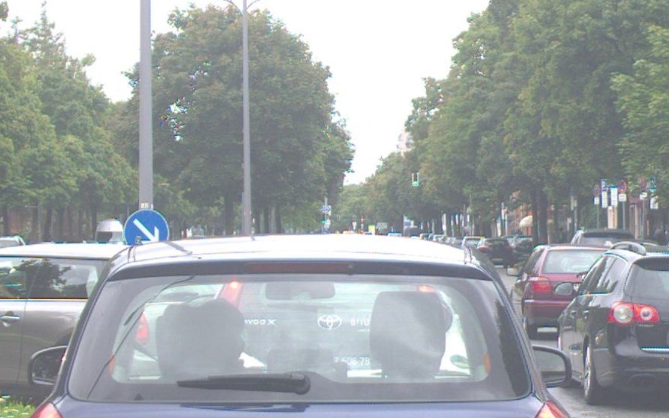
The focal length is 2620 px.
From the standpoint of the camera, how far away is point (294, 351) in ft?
22.3

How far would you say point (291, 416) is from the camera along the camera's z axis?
6752 millimetres

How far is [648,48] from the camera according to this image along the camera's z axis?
70103mm

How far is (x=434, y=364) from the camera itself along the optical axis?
23.3 feet

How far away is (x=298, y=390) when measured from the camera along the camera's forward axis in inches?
282

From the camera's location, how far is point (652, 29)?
65.7 m

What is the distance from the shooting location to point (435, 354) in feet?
23.6

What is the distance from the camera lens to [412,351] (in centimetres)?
701
